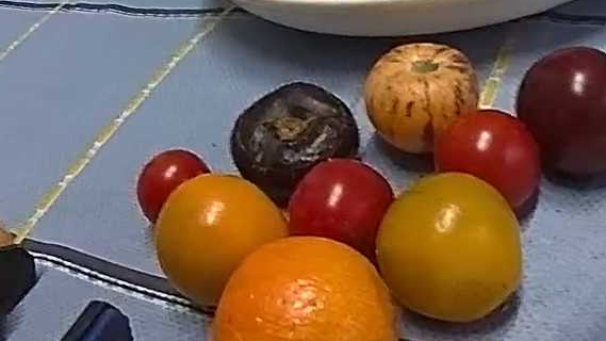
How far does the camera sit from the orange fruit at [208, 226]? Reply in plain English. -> It's about 6.8 in away.
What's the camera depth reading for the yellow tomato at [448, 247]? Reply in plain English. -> Somewhere near 6.1 in.
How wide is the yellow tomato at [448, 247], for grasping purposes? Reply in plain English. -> 1.4 in
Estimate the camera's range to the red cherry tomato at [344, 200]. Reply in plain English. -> Somewhere near 7.0 in.
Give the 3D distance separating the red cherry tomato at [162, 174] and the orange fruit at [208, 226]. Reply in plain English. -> The distance is about 1.8 in.
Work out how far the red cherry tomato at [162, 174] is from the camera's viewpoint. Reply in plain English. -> Depth: 8.1 in.
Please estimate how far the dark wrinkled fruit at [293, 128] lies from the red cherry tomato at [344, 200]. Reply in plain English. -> ~1.8 in
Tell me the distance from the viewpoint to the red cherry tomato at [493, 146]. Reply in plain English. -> The red cherry tomato at [493, 146] sits about 7.3 in away.
